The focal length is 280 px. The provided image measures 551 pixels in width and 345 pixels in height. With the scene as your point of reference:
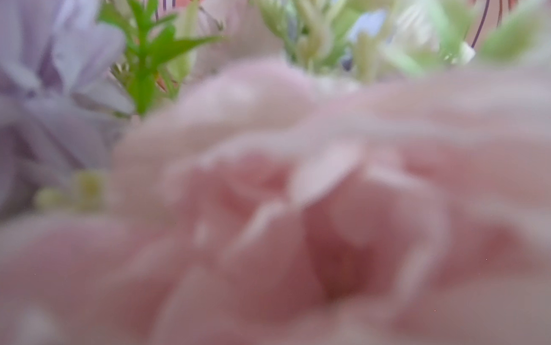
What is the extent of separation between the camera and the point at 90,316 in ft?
0.125

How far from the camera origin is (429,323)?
0.038 m

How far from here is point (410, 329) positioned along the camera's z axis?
38 millimetres

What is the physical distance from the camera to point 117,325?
38mm
